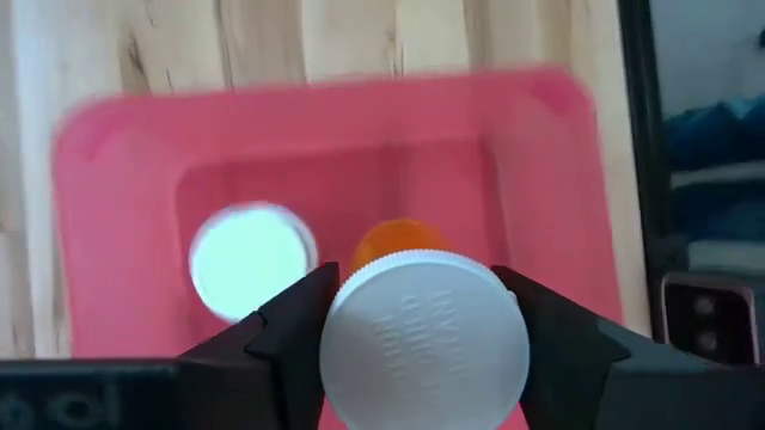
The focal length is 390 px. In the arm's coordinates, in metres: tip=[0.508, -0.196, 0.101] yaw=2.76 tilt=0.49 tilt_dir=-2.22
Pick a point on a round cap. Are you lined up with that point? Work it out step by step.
Round cap: at (423, 352)
Going straight down, the gripper lands at: (420, 286)
Gap right in the image ~ -0.006 m
Gap up in the image ~ -0.011 m
Image right, in the arm's axes = (cos(yaw), sin(yaw)) = (cos(2.76), sin(2.76)) = (-0.928, 0.372)
Image up, in the arm's axes = (-sin(yaw), cos(yaw)) = (-0.372, -0.928)
Move = gap right * image right + gap up * image up = -0.006 * (-0.928, 0.372) + (-0.011) * (-0.372, -0.928) = (0.010, 0.008) m
Goal = tip + move = (0.508, -0.196) + (0.010, 0.008) = (0.518, -0.188) m
Distance to move = sqrt(0.010**2 + 0.008**2) = 0.013 m
Lined up (within 0.02 m)? 0.013 < 0.02, so yes
